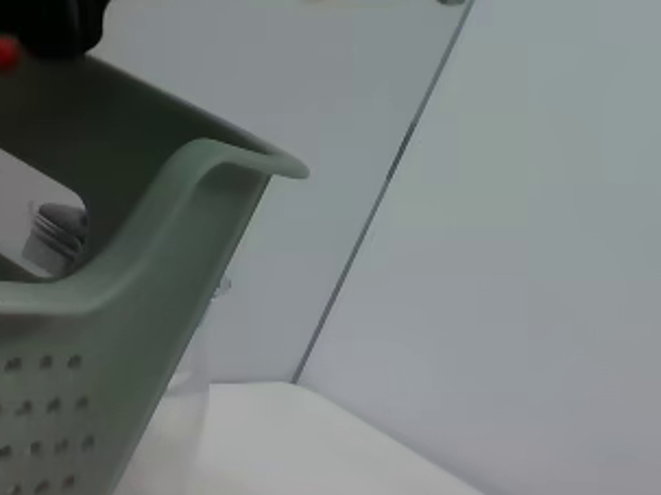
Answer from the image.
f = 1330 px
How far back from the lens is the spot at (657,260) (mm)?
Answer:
859 mm
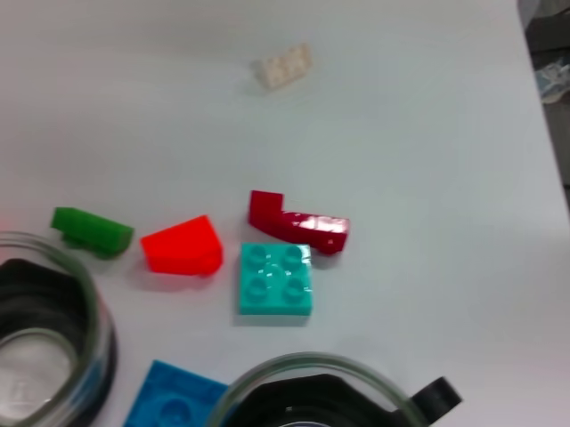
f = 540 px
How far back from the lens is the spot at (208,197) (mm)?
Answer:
268 mm
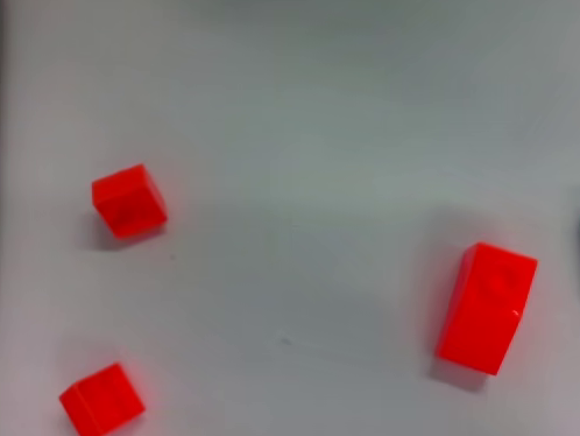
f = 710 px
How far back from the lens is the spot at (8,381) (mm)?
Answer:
204 mm
